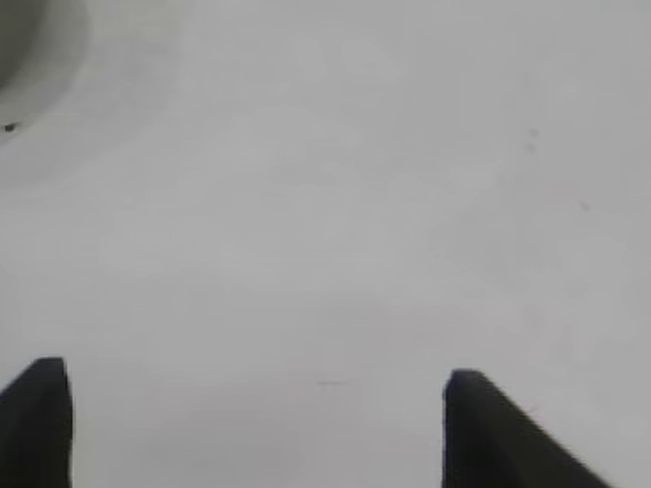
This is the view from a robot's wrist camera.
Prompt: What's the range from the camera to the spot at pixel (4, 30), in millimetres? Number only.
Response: 413

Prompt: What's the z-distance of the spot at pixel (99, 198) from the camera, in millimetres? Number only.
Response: 420

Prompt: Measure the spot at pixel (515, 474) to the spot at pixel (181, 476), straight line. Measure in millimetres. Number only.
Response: 257

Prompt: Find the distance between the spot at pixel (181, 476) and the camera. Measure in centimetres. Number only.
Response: 33.8

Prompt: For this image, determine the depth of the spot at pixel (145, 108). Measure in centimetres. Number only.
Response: 46.0

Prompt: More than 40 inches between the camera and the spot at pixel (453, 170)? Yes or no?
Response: no

